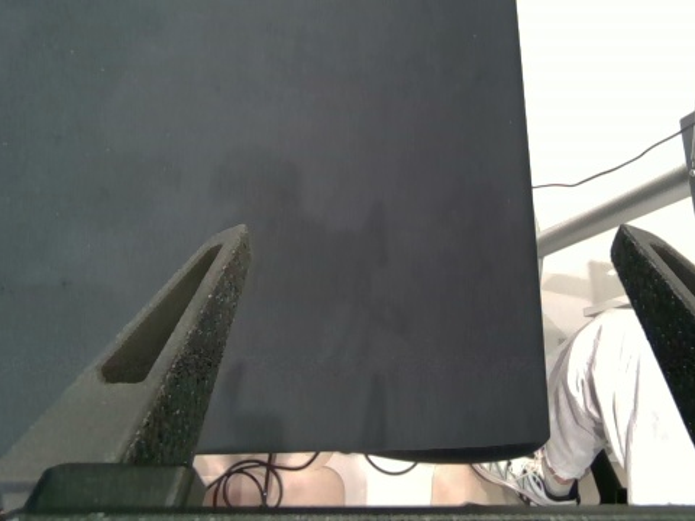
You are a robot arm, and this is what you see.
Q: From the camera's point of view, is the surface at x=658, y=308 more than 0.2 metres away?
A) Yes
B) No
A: B) No
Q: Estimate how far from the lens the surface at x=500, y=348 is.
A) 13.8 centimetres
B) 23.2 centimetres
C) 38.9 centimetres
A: C) 38.9 centimetres
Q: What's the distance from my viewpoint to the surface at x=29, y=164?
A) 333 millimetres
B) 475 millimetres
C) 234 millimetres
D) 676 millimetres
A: A) 333 millimetres
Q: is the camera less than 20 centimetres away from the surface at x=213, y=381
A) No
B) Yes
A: B) Yes
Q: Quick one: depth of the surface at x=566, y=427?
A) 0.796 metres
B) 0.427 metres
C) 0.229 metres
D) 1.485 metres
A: A) 0.796 metres
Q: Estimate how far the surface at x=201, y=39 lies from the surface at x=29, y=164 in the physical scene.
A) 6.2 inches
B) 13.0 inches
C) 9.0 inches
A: A) 6.2 inches
